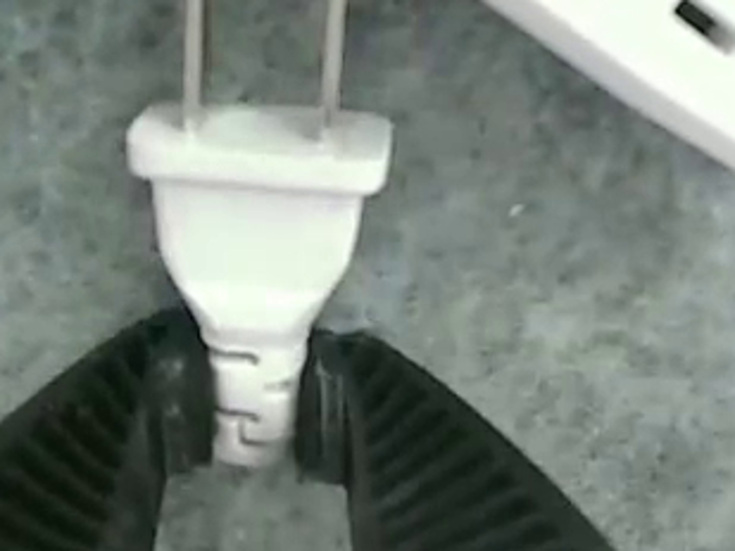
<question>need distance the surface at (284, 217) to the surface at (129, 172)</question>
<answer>18 mm</answer>
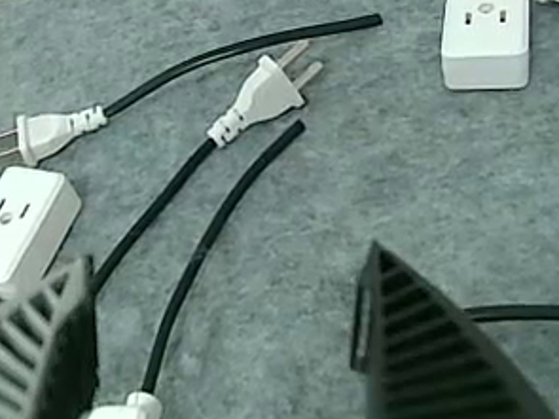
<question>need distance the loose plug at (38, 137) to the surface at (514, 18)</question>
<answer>196 mm</answer>
